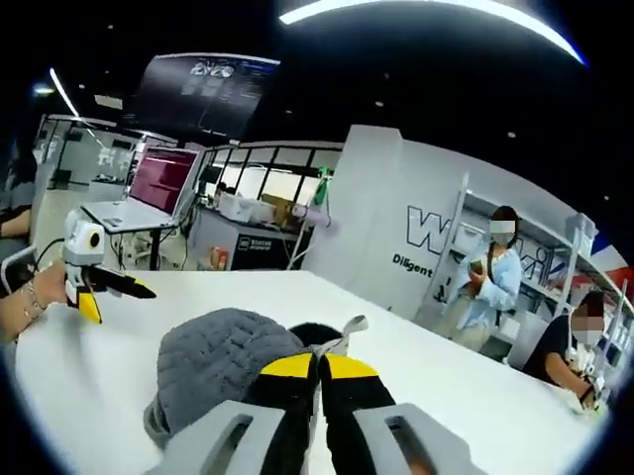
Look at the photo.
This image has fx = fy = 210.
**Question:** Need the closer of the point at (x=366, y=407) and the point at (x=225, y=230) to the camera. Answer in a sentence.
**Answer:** The point at (x=366, y=407) is closer.

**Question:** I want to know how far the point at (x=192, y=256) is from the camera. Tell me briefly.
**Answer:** Depth: 2.42 meters.

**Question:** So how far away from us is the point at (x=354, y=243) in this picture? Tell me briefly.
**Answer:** Around 2.64 meters.

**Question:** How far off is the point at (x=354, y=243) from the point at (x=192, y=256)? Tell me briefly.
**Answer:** 2.14 meters

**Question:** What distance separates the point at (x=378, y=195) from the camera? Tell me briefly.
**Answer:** About 2.52 meters.

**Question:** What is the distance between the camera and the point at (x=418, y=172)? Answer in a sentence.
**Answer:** The depth is 2.36 meters.

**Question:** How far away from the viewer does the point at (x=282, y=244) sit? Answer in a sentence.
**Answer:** It's 2.60 meters away.

